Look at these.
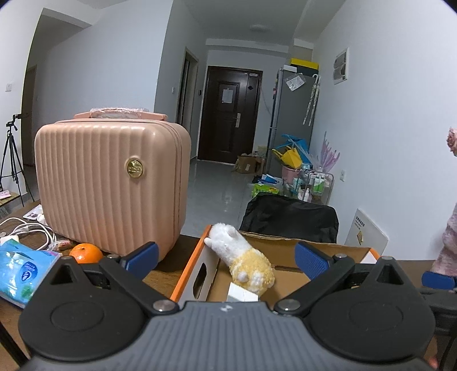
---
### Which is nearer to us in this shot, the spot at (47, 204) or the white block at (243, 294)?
The white block at (243, 294).

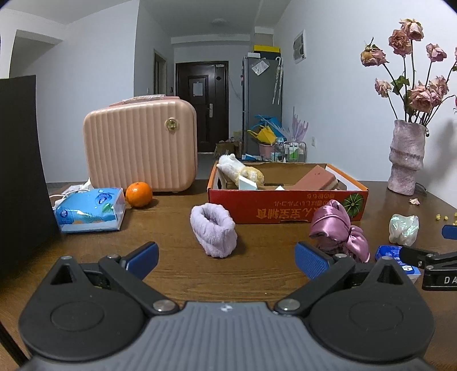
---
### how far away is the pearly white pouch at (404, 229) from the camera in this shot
Around 0.280 m.

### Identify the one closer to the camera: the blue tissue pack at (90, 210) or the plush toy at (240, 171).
The blue tissue pack.

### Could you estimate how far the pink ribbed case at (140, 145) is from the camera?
Around 0.484 m.

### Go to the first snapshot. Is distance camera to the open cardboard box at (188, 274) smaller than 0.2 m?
No.

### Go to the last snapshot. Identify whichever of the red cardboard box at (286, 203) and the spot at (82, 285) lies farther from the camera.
The red cardboard box at (286, 203).

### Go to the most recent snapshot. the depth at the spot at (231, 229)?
Around 0.298 m.

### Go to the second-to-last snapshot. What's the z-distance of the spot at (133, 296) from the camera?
Around 0.063 m.

